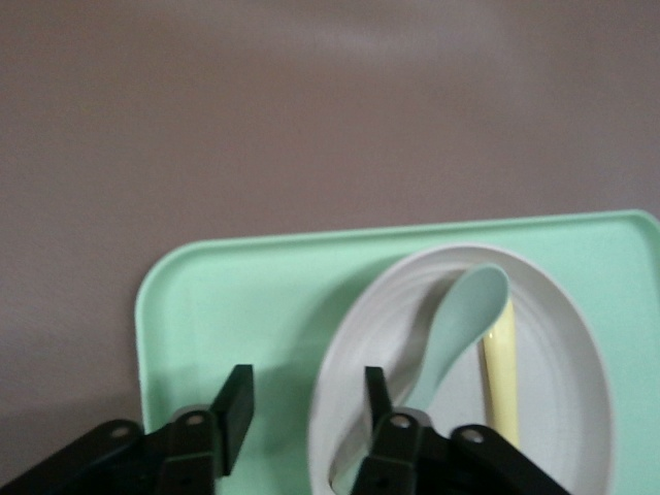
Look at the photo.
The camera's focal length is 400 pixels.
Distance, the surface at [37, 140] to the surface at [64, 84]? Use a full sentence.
The actual distance between the surface at [37, 140] and the surface at [64, 84] is close to 3.3 cm.
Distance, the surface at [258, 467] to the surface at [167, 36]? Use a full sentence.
The actual distance between the surface at [258, 467] and the surface at [167, 36] is close to 23.4 cm.
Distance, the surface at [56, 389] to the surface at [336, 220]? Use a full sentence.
The actual distance between the surface at [56, 389] and the surface at [336, 220] is close to 16.0 cm.
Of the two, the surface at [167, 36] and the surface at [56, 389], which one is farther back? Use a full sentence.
Checking the surface at [167, 36] against the surface at [56, 389], the farther from the camera turns out to be the surface at [167, 36].
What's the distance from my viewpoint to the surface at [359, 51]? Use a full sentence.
The camera sees the surface at [359, 51] at a depth of 25.8 cm.
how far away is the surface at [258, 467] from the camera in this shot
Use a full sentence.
From where the picture was taken, the surface at [258, 467] is about 19.6 cm away.
